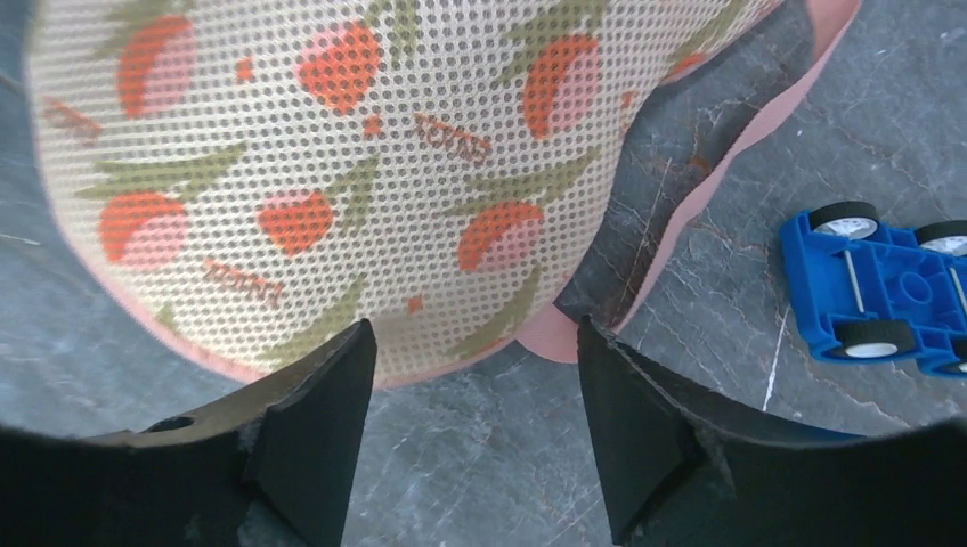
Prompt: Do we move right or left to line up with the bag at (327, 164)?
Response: left

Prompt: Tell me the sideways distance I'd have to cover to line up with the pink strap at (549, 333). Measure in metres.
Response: right: 0.031 m

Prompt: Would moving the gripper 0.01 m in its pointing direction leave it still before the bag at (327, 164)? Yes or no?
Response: yes

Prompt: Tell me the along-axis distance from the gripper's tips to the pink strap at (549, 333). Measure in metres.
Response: 0.032 m

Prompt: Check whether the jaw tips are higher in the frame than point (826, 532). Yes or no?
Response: yes

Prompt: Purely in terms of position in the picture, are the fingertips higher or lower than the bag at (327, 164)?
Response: lower

